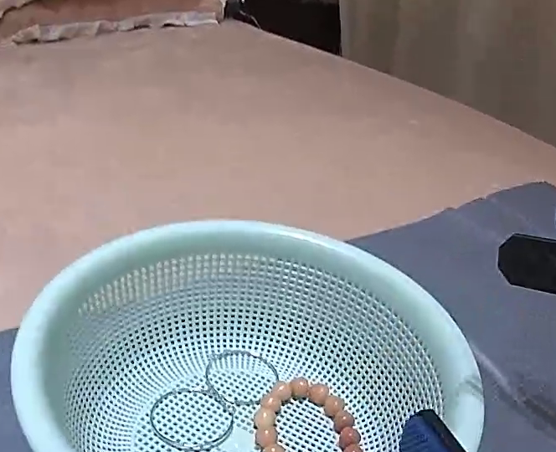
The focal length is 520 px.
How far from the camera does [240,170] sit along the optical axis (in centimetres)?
53.1

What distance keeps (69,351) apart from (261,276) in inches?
4.81

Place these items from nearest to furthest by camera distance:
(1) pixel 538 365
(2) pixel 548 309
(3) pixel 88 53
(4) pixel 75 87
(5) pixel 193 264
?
(5) pixel 193 264 → (1) pixel 538 365 → (2) pixel 548 309 → (4) pixel 75 87 → (3) pixel 88 53

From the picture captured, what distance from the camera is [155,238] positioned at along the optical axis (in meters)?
0.277

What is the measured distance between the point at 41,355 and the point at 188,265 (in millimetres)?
112

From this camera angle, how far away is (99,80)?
810 mm

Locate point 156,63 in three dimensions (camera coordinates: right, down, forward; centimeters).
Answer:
(-22.0, -31.1, 92.2)

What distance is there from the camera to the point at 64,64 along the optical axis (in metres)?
0.916

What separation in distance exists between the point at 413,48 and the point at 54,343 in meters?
1.525

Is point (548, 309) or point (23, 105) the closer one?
point (548, 309)

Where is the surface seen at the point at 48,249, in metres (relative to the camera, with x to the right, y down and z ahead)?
(-0.180, 0.017, 0.377)

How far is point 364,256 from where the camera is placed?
0.289m

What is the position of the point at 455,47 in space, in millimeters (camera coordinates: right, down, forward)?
(529, -519, 1380)

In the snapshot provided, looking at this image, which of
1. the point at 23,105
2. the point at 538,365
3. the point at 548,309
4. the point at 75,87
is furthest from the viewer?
the point at 75,87

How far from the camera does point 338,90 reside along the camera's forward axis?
0.848 metres

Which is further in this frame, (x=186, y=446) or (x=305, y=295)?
(x=305, y=295)

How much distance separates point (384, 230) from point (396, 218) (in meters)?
0.030

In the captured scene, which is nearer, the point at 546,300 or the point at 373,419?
the point at 373,419

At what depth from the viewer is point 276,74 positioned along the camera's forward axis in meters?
0.903

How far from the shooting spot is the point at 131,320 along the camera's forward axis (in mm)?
272

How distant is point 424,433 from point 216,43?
1.116 metres

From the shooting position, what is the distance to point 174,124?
0.634 m

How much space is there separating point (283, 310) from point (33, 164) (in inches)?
13.99
